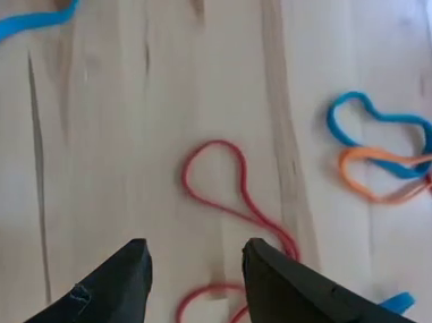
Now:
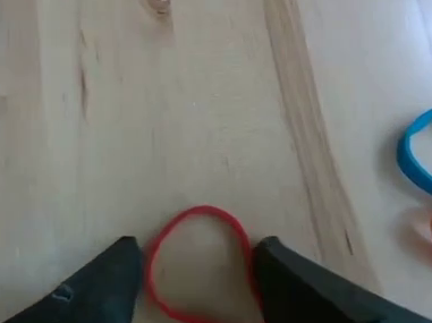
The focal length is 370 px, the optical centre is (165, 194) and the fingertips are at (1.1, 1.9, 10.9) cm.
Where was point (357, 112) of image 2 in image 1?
[309, 93]
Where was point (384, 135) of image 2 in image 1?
[321, 105]
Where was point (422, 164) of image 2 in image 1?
[339, 124]
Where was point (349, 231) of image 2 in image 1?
[295, 160]
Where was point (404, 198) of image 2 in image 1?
[326, 144]
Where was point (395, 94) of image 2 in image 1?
[330, 83]
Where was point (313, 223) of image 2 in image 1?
[275, 152]
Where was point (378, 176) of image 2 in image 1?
[314, 130]
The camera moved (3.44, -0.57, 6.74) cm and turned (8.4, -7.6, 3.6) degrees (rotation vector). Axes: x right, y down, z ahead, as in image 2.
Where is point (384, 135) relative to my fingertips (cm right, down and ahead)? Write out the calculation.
Same point in image 1: (321, 105)
Lens distortion: small, but there's too little parallax to triangulate reliably
Depth by eye ≈ 10.0 cm
Right of the camera = (x - centre x) * depth / focal length = (384 - 165) * 10.0 / 370 = 5.9 cm
Down from the camera = (y - centre y) * depth / focal length = (135 - 194) * 10.0 / 370 = -1.6 cm
From the fingertips = (right, down, depth) - fingertips = (5.9, -1.6, 10.0) - (1.1, 1.9, 10.9) = (4.8, -3.5, -0.9) cm
If I closed now, would that point be between the fingertips? no
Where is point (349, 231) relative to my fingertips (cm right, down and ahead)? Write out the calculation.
Same point in image 1: (295, 160)
Lens distortion: small
With the camera's turn undone = (295, 160) rotated by (-8.4, 7.6, -3.6) degrees = (352, 204)
Shift in y = 204 - 231 = -27 px
Pixels from centre = 204 - 194 = 10 px
Depth = (focal length * move down - pixels from centre * move ahead) / shift = (370 * (-0.57) - 10 * 6.74) / (-27) = (-210.9 - 67.4) / (-27) = -278.3 / (-27) = 10.3 cm
Right of the camera = (x - centre x) * depth / focal length = (349 - 165) * 10.3 / 370 = 5.1 cm
Down from the camera = (y - centre y) * depth / focal length = (231 - 194) * 10.3 / 370 = 1.0 cm
From the fingertips = (right, down, depth) - fingertips = (5.1, 1.0, 10.3) - (1.1, 1.9, 10.9) = (4.0, -0.9, -0.6) cm
If I closed now, would that point be between the fingertips? maybe
